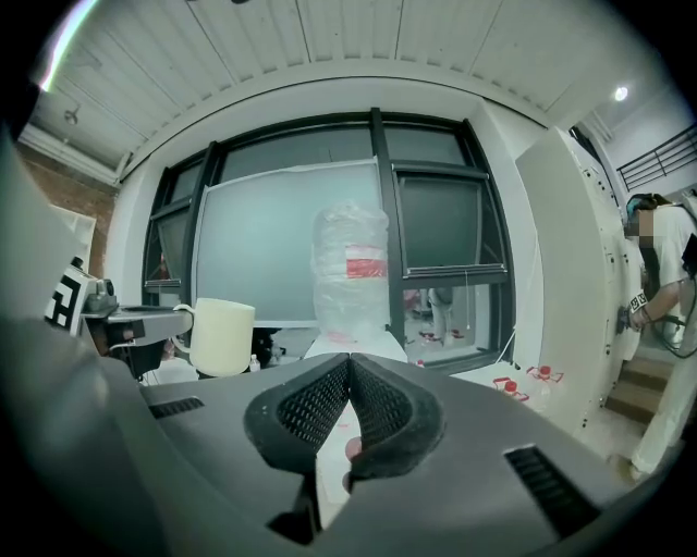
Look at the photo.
Which object has the greater depth, pixel (327,217) or pixel (337,155)?

pixel (337,155)

Which object has the greater depth, pixel (376,299) or pixel (300,322)?

pixel (300,322)

Which object has the greater depth, pixel (211,166) or pixel (323,313)?

pixel (211,166)

what is distance of pixel (199,244) to the camera
A rough figure will do.

1207 mm

How far off is pixel (327,217) from pixel (323,313)? A rough figure will do.

302 mm

